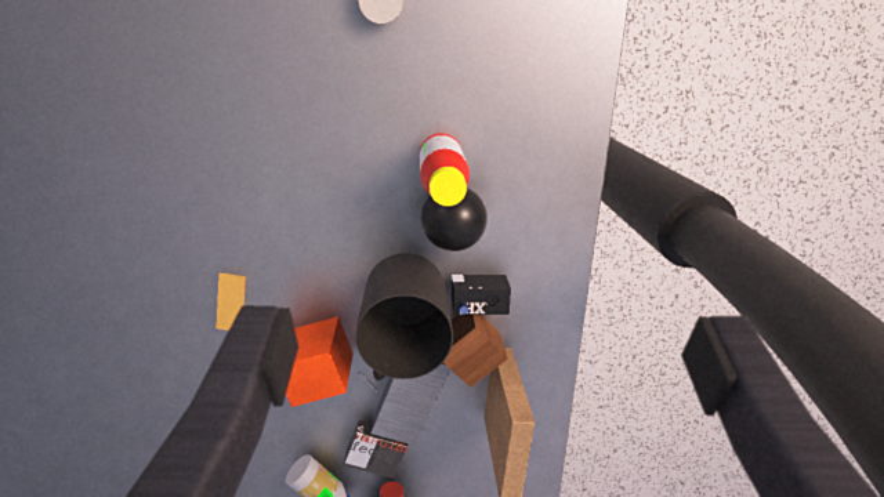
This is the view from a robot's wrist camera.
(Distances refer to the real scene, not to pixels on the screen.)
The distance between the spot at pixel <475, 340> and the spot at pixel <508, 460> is 5 inches.
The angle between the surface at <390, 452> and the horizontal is 0 deg.
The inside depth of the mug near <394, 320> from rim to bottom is 4 inches.
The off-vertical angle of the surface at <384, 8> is 90 deg.
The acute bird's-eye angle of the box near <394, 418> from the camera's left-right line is 69 deg.
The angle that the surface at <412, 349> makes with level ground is 89 deg.
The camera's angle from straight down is 22 deg.
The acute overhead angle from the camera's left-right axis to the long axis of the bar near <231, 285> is 79 deg.
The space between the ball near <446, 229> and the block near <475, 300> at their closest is 2 inches.
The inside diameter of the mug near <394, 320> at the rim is 4 inches.
